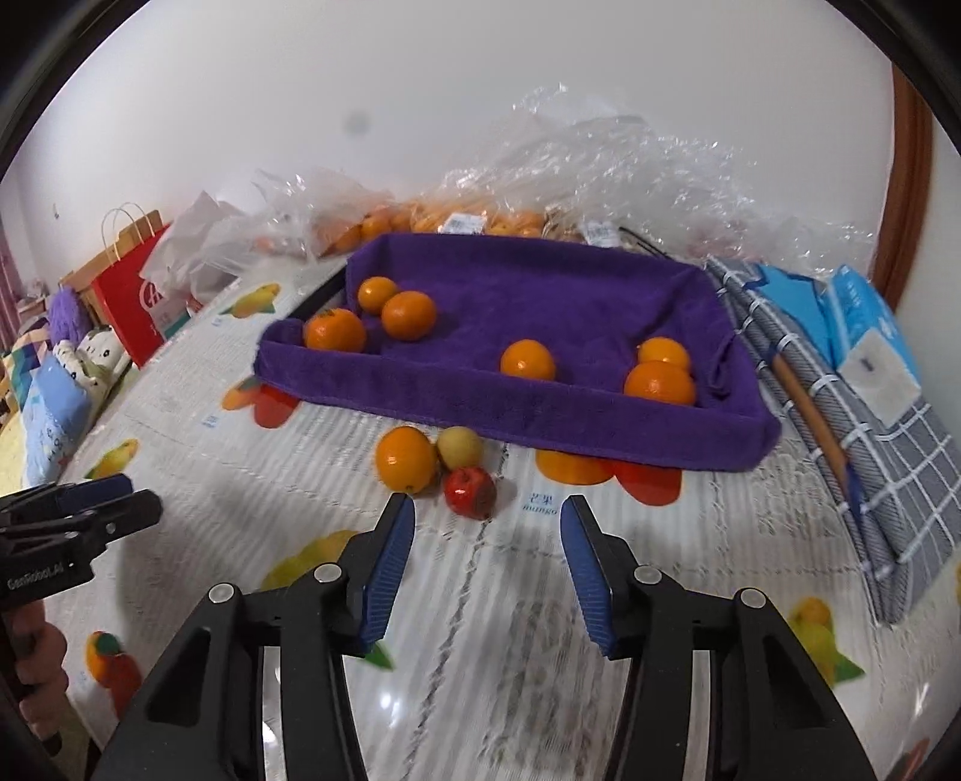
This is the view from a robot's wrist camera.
Does the small red apple at column 468, row 486 measure less than 2 inches from side to side? Answer yes or no. Yes.
Which is closest to the camera between the small red apple at column 468, row 486 and the purple cloth at column 592, row 304? The small red apple.
